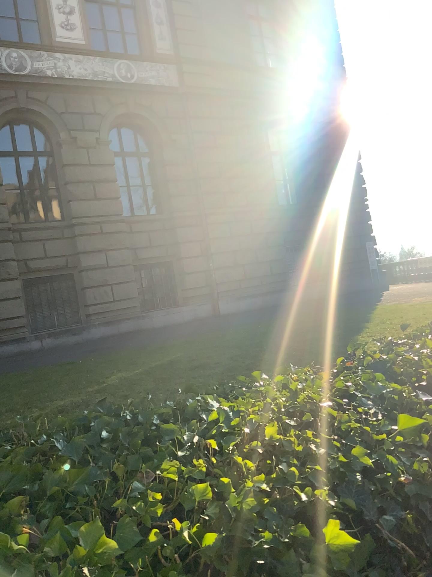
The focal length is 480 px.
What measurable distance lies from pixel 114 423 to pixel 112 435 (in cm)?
6

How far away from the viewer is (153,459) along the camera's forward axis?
955 mm

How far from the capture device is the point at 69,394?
4734mm

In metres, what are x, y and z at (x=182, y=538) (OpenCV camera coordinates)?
(-0.05, 0.41, 0.77)

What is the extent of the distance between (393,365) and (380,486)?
2.27 ft

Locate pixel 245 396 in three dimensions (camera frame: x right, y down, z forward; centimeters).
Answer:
(8, 31, 128)

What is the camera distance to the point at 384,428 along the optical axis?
110 centimetres

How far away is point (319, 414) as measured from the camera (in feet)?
3.83

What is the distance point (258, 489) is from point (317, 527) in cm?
12

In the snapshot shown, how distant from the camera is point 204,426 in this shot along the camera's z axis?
1097mm

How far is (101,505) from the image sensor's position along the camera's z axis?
2.77 ft

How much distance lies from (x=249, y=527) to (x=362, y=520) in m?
0.20

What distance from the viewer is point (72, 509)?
2.72 feet

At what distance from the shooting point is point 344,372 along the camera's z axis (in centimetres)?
154

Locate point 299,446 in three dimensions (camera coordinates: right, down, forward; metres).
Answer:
(0.18, 0.35, 1.02)

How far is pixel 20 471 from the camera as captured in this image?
0.94m
